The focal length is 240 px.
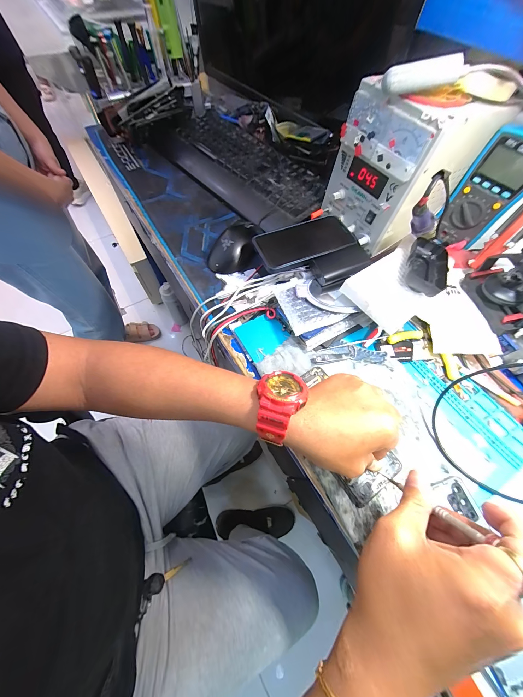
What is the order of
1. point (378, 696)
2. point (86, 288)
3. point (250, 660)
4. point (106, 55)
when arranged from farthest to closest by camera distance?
point (86, 288) → point (106, 55) → point (250, 660) → point (378, 696)

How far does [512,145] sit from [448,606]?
1.790 feet

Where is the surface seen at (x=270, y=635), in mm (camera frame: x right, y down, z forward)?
(14, 446, 387)

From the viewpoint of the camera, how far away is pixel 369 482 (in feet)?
0.93

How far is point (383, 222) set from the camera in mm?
394

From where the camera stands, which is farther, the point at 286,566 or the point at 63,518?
the point at 286,566

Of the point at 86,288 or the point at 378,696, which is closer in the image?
the point at 378,696

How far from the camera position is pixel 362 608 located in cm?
17.5

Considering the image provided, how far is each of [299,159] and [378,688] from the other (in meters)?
0.72

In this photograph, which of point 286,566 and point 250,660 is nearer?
point 250,660

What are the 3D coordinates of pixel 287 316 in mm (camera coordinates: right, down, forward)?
(36, -46, 350)

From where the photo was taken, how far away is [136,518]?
411 mm

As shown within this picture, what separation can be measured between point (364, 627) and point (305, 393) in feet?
0.53

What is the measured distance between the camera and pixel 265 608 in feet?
1.32

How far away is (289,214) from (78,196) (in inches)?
81.04

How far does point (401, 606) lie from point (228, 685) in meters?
0.41

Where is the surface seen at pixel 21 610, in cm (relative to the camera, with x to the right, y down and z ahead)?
(-20.6, 22.5, 21.1)

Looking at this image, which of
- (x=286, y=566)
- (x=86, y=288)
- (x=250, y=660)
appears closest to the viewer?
(x=250, y=660)

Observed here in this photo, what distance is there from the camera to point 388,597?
0.17m

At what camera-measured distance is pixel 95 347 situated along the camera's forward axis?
0.27 metres

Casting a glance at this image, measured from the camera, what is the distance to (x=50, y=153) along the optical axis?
584 mm

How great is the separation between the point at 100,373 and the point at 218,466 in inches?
15.38

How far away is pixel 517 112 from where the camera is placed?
345mm
